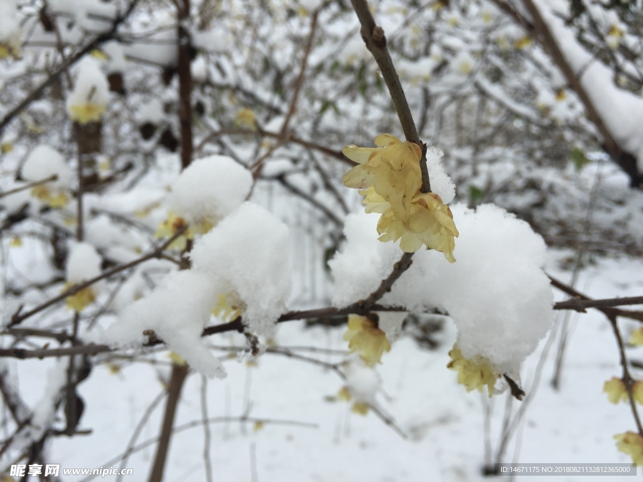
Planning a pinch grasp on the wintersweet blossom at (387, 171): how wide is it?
0.022 m

